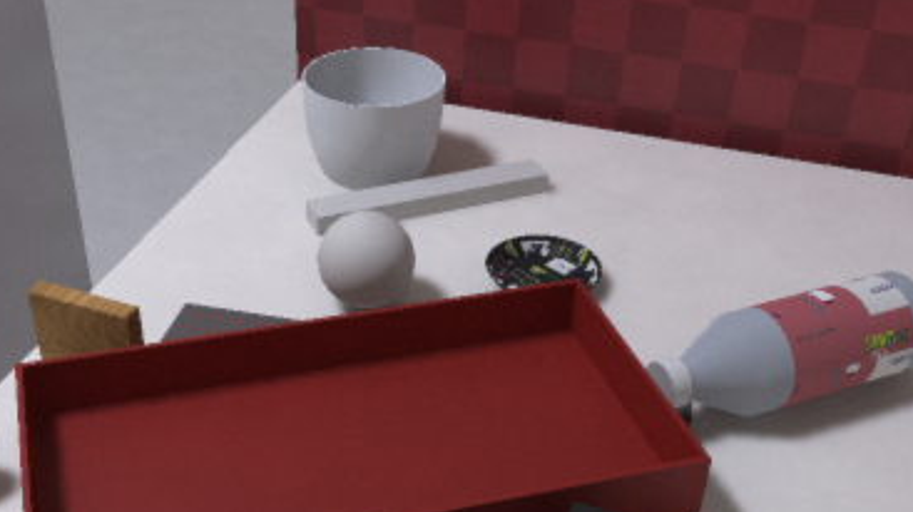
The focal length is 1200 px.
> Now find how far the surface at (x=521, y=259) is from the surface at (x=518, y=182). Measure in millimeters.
96 millimeters.
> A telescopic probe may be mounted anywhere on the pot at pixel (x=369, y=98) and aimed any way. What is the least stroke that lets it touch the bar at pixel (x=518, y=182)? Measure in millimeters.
11 millimeters.
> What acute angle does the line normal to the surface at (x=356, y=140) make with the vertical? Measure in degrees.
85°.
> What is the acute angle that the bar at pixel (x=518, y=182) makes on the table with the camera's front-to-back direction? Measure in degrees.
64°.
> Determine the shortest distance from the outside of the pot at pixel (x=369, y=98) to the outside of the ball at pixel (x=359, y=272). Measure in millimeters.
109 millimeters.
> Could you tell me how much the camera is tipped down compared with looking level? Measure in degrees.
32°.
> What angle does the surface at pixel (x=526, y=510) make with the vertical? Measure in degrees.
0°.
